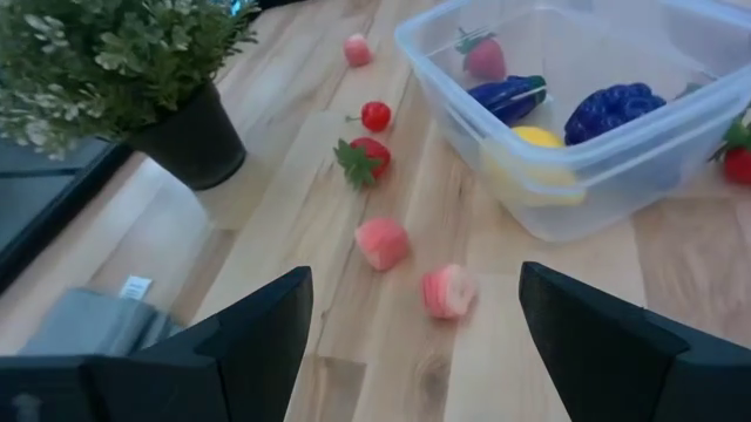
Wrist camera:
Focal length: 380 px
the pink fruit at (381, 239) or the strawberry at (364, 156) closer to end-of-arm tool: The pink fruit.
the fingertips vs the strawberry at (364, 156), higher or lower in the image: Lower.
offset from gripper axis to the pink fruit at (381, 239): Left by 0.9 cm and down by 3.5 cm.
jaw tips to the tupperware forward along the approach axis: 11.6 cm.
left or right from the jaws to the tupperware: Right.
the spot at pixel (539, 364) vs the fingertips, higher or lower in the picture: Lower.
